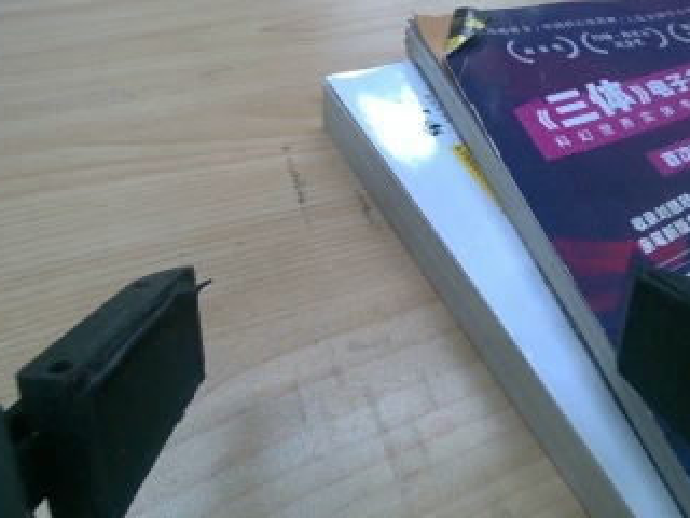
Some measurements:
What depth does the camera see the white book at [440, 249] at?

It's roughly 13.7 centimeters from the lens.

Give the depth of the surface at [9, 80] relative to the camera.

The depth is 19.9 centimeters.

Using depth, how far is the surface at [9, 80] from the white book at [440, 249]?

The distance is about 19.4 centimeters.

